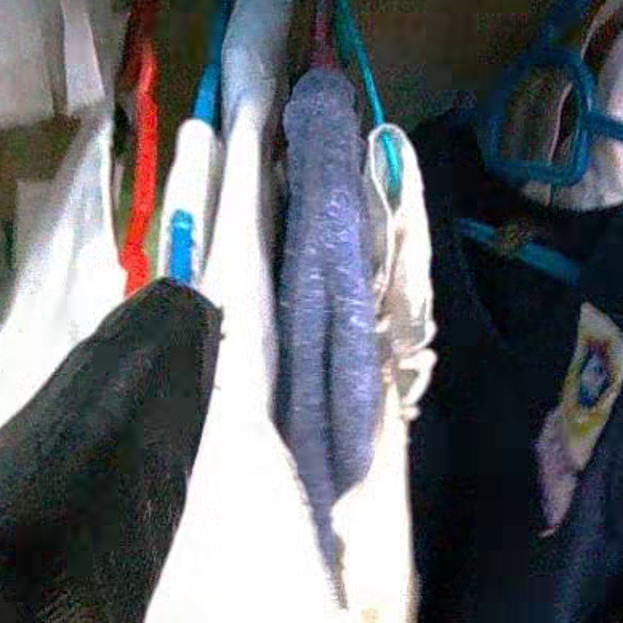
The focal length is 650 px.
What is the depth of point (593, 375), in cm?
27.7
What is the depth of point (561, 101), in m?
0.326
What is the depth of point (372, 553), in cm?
20.7
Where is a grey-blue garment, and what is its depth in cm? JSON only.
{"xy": [327, 341], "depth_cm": 18.9}
